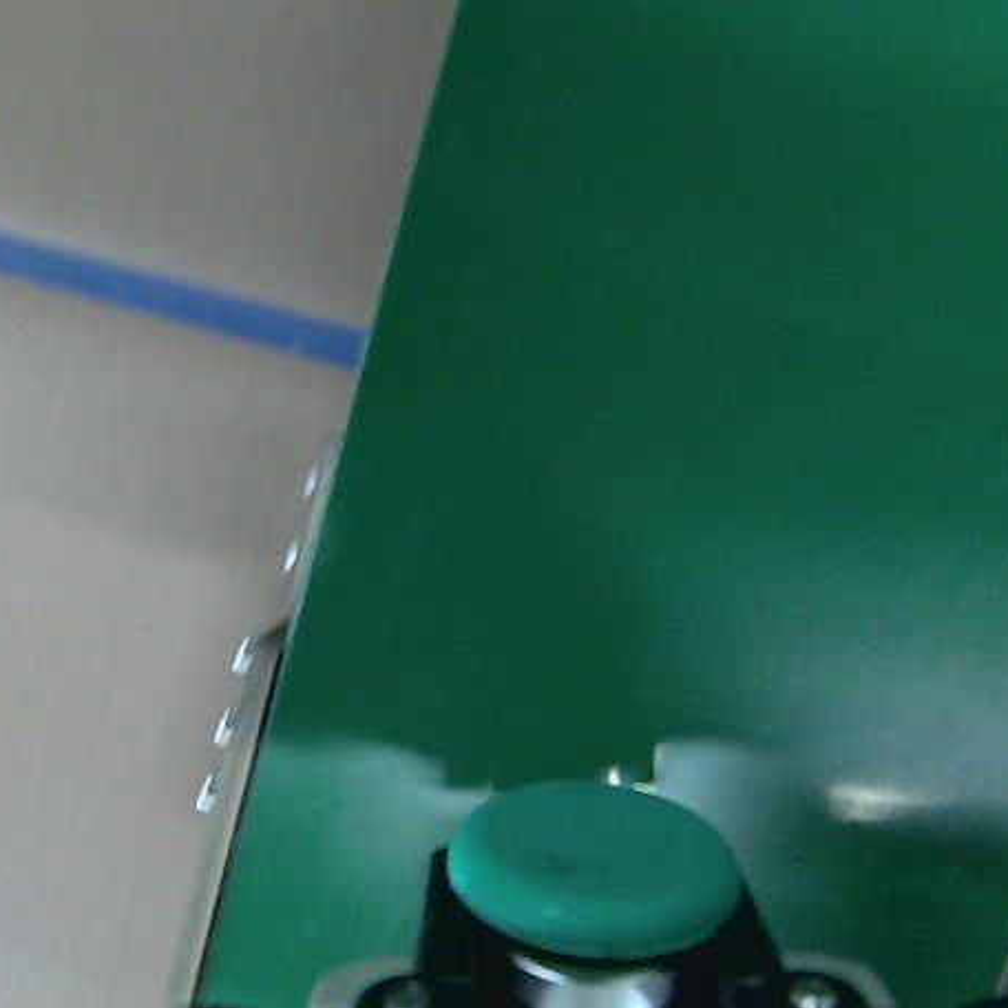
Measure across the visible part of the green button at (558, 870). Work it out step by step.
Real span ≈ 3.8 cm
Edge pixels: (449, 870), (737, 870)
Span in pixels = 737 - 449 = 288 px
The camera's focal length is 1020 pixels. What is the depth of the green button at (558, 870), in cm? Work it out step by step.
Depth = focal length · real span / span in pixels = 1020 · 3.8 / 288 = 13.5 cm
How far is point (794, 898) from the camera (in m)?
0.193
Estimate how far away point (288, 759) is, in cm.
19.2
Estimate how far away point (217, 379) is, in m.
0.260
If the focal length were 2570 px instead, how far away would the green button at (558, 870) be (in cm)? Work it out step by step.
Depth = focal length · real span / span in pixels = 2570 · 3.8 / 288 = 33.9 cm
